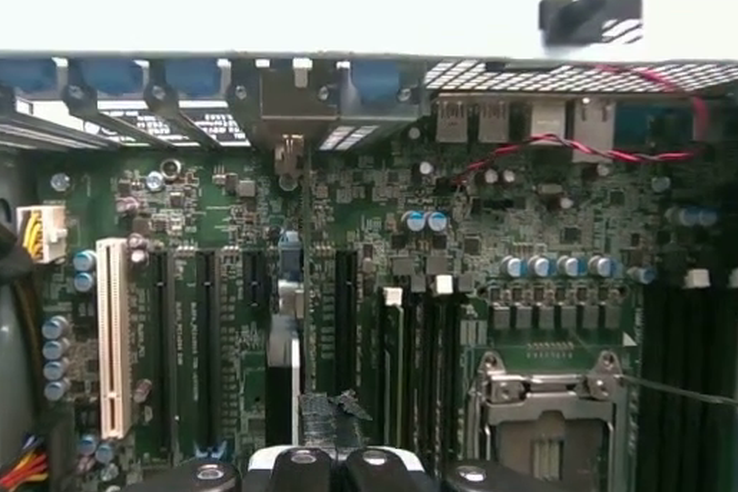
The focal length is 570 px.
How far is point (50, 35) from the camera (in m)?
0.098
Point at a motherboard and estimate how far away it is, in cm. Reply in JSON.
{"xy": [444, 287], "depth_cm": 23.8}
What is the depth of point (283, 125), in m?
0.154
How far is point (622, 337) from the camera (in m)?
0.261
